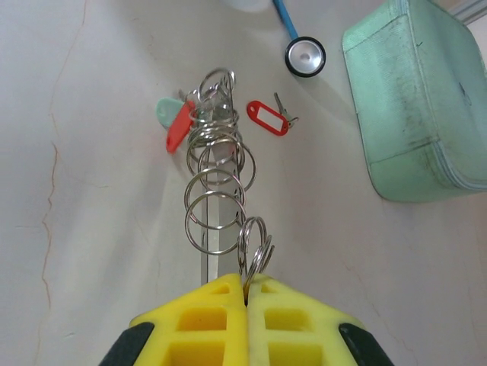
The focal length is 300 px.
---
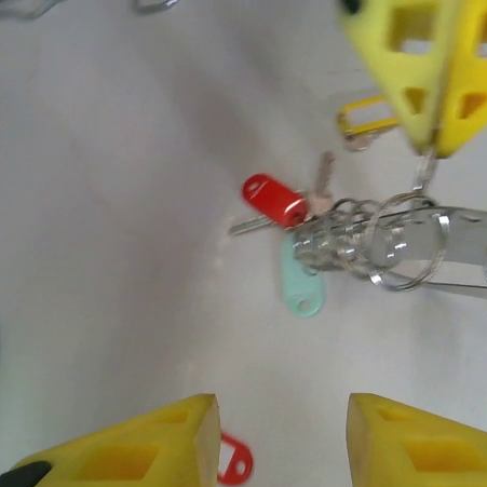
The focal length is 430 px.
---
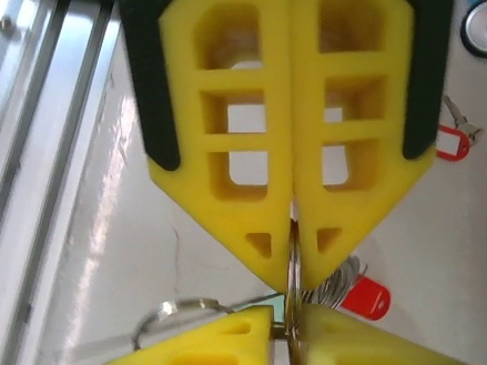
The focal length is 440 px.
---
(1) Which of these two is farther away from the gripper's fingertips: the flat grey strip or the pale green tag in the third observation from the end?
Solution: The pale green tag.
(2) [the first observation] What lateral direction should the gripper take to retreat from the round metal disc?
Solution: Left.
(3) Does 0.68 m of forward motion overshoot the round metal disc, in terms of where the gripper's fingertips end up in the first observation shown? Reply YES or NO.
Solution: YES.
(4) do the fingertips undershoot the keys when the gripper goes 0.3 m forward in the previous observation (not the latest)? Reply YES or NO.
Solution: NO.
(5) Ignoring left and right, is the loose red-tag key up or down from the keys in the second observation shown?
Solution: Down.
